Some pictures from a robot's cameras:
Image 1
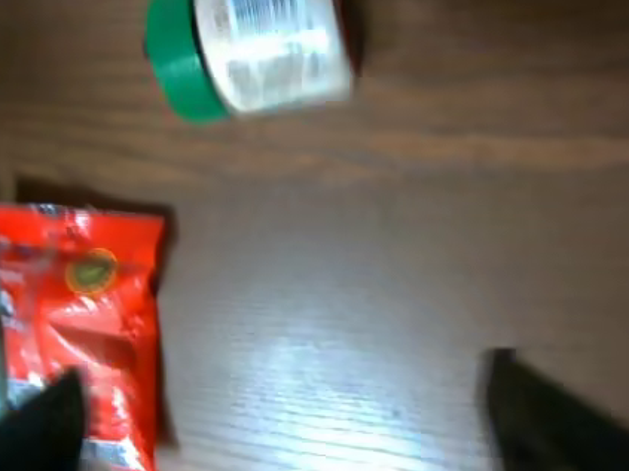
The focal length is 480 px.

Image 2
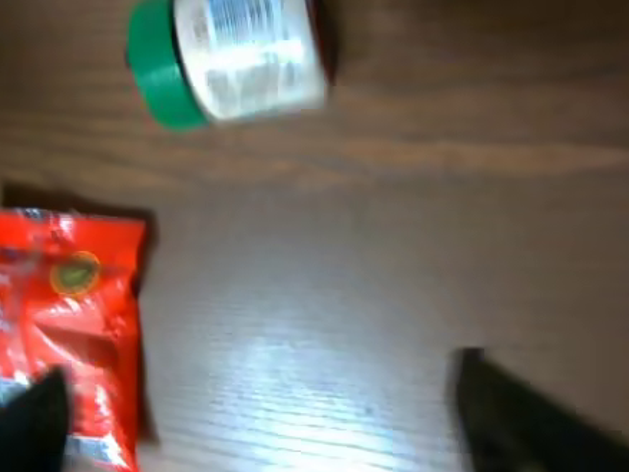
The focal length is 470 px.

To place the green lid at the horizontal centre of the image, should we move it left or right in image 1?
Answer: right
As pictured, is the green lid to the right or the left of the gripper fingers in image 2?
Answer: left
